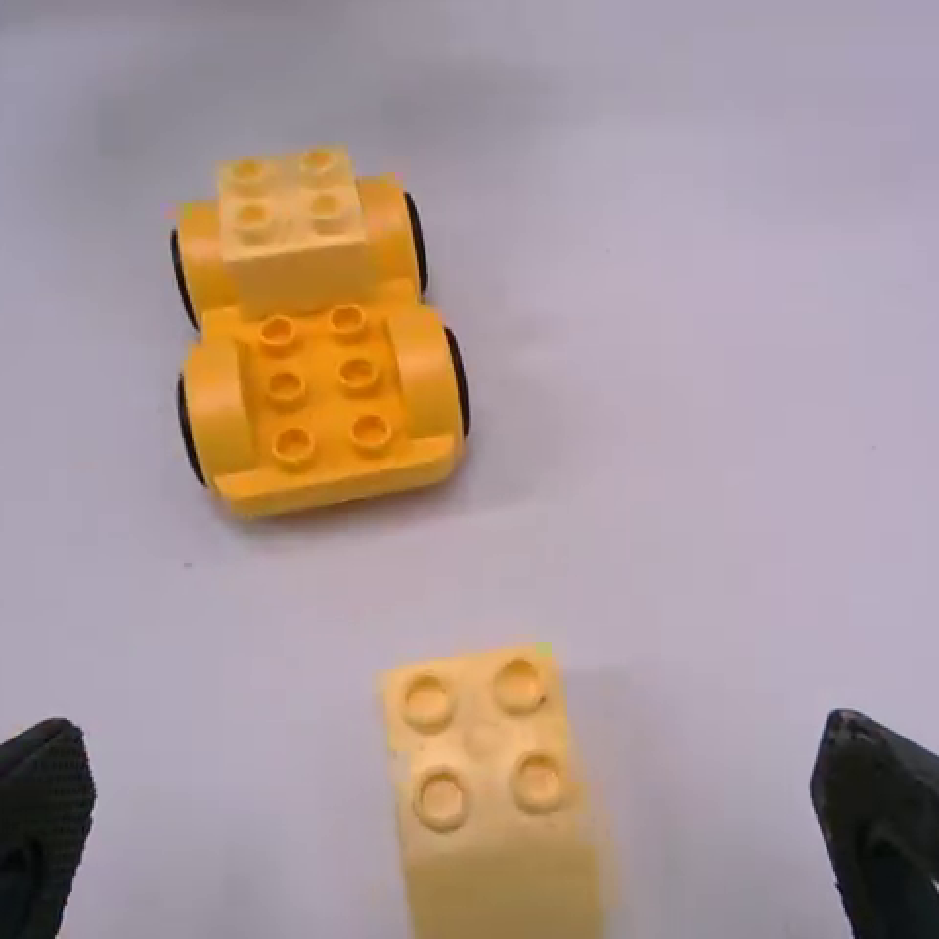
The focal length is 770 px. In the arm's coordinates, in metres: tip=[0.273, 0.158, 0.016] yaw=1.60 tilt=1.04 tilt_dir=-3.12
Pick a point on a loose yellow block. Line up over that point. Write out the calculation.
Loose yellow block: pixel (501, 861)
Where the gripper would land: (449, 802)
Error right in the picture ≈ 0.008 m
Error up in the picture ≈ -0.008 m
Picture right, in the arm's axes = (cos(yaw), sin(yaw)) = (cos(1.60), sin(1.60)) = (-0.029, 1.000)
Picture up, in the arm's axes = (-sin(yaw), cos(yaw)) = (-1.000, -0.029)
Move = error right × picture right + error up × picture up = 0.008 × (-0.029, 1.000) + (-0.008) × (-1.000, -0.029) = (0.008, 0.008) m
Target = tip + move = (0.273, 0.158) + (0.008, 0.008) = (0.281, 0.166) m
Distance to move = √(0.008² + 0.008²) = 0.011 m
Lined up already (within 0.02 m)? 0.011 < 0.02, so yes
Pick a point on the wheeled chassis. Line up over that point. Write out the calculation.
Wheeled chassis: pixel (329, 419)
Where the gripper would land: (449, 802)
Error right in the picture ≈ -0.025 m
Error up in the picture ≈ 0.078 m
Picture right, in the arm's axes = (cos(yaw), sin(yaw)) = (cos(1.60), sin(1.60)) = (-0.029, 1.000)
Picture up, in the arm's axes = (-sin(yaw), cos(yaw)) = (-1.000, -0.029)
Move = error right × picture right + error up × picture up = -0.025 × (-0.029, 1.000) + 0.078 × (-1.000, -0.029) = (-0.077, -0.027) m
Target = tip + move = (0.273, 0.158) + (-0.077, -0.027) = (0.196, 0.131) m
Distance to move = √((-0.077)² + (-0.027)²) = 0.082 m
Lined up already (within 0.02 m)? 0.082 ≥ 0.02, so no
